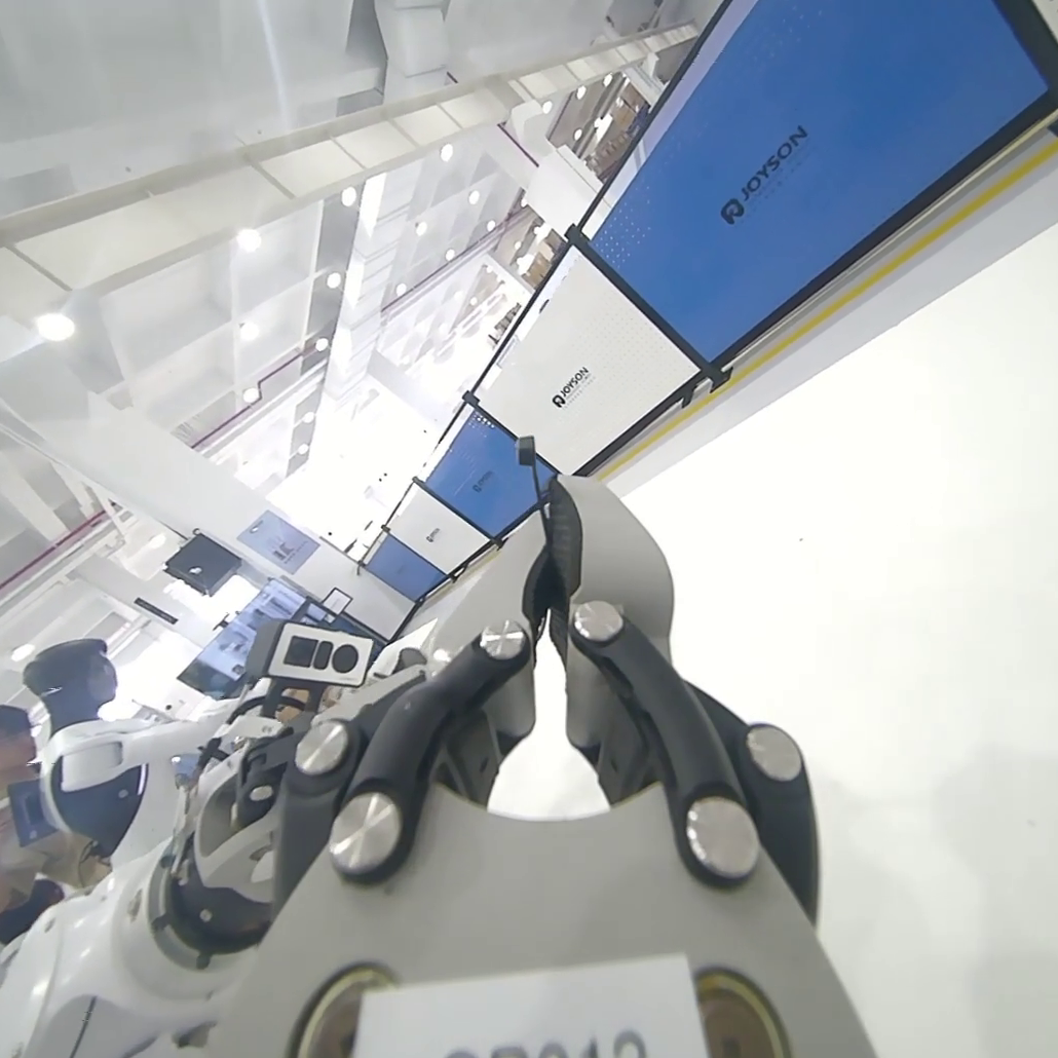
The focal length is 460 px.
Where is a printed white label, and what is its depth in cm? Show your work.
Pixel: (521, 1016)
Edges: (357, 1019), (700, 1019)
Size in pixels = 700 - 357 = 343 px
Actual size ≈ 3.3 cm
Distance = focal length * actual size / size in pixels = 460 * 3.3 / 343 = 4.4 cm
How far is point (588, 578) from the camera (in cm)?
10.1
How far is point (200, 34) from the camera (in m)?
2.785
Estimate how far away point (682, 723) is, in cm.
6.9
